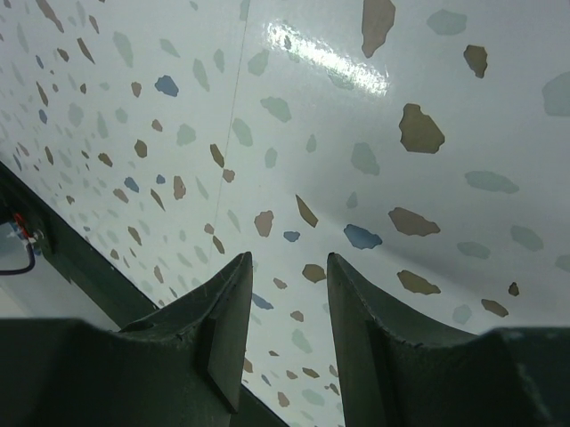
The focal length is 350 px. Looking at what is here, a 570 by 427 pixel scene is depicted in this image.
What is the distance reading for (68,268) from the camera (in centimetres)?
45.7

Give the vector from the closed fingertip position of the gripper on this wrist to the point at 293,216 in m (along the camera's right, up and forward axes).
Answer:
(0.002, 0.019, 0.033)

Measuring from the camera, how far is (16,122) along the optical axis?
34.7 cm

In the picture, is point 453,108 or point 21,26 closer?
point 453,108

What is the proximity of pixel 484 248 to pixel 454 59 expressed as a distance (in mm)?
69

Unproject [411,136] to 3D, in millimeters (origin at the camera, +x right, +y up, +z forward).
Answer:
(44, 31, 129)

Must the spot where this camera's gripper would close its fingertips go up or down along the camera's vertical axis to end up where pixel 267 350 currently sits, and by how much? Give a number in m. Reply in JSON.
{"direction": "down", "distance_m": 0.080}

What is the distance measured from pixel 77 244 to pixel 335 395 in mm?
335

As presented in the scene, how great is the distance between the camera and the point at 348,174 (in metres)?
0.152

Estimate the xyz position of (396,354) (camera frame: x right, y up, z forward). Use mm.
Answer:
(16, -20, 52)

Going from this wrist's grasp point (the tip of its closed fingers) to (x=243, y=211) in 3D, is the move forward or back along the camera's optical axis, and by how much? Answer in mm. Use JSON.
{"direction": "forward", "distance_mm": 55}

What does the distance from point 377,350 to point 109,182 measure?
0.935 feet

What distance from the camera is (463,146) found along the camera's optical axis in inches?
4.73

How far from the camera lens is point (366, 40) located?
12.3cm

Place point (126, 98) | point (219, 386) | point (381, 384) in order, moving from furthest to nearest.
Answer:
point (126, 98)
point (219, 386)
point (381, 384)

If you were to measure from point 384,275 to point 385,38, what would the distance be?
10.1 cm

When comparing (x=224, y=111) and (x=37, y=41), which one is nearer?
(x=224, y=111)

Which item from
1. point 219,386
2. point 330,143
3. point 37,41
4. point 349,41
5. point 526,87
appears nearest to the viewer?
point 219,386

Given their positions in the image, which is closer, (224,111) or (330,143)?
(330,143)

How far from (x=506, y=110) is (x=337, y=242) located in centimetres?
9.1

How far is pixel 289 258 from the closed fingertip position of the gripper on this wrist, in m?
0.051

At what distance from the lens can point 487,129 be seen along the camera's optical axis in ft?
0.373

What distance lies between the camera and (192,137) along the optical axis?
0.658 ft

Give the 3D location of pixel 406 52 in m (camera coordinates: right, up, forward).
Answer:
(0.039, 0.056, 0.117)

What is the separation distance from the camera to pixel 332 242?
17.5cm

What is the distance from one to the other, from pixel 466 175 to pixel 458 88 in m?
0.030

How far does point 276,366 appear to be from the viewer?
0.264 meters
